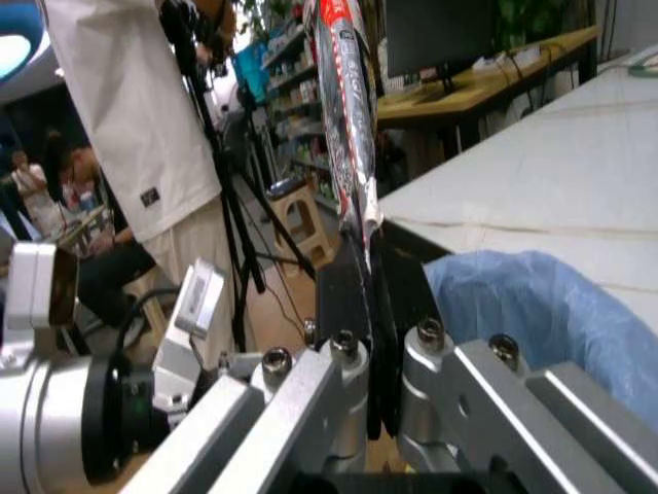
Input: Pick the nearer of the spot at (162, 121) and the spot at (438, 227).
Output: the spot at (438, 227)
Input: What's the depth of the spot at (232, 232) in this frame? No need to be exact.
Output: about 114 cm
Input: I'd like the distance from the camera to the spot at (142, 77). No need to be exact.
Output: about 88 cm
